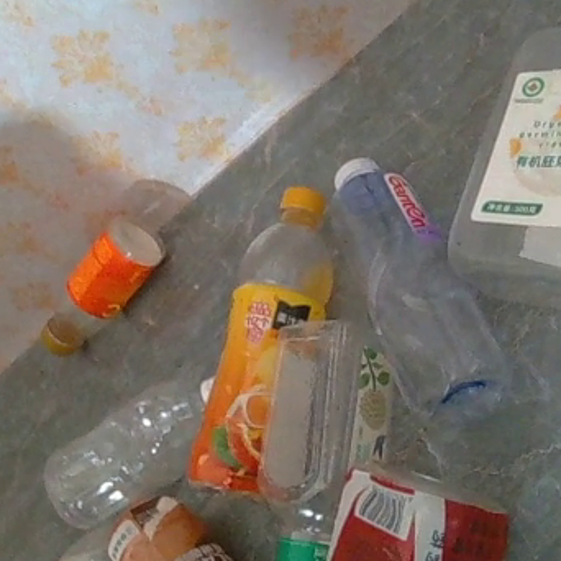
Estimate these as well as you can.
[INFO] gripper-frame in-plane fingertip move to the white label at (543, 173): Right 12.0 centimeters, down 2.0 centimeters
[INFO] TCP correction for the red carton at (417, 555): Right 5.1 centimeters, down 14.7 centimeters
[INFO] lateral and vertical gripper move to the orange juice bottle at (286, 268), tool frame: Left 0.3 centimeters, down 10.8 centimeters
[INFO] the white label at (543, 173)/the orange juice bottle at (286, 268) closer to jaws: The white label
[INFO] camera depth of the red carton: 26.0 centimeters
